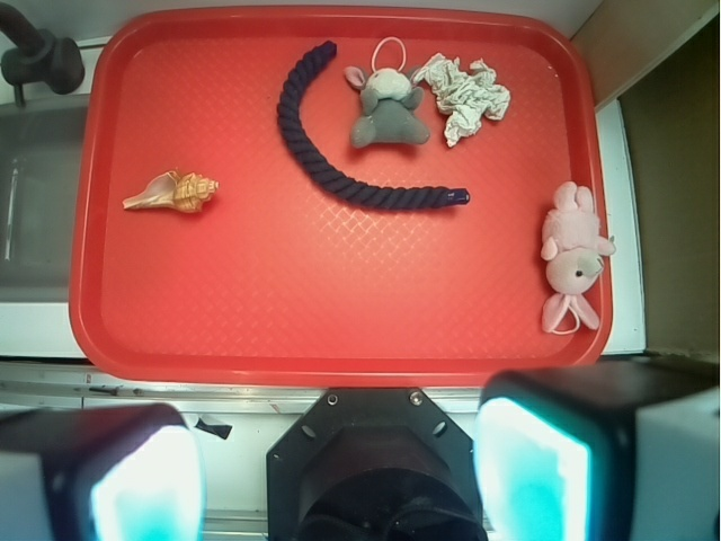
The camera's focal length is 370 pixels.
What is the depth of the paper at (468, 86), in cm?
30.7
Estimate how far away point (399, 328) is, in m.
0.28
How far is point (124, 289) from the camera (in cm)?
27.8
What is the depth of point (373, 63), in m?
0.30
